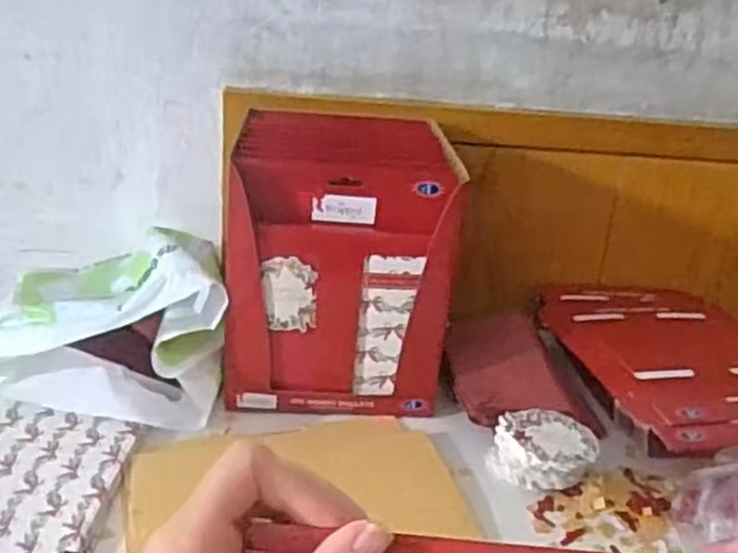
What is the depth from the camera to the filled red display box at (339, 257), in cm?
74.6
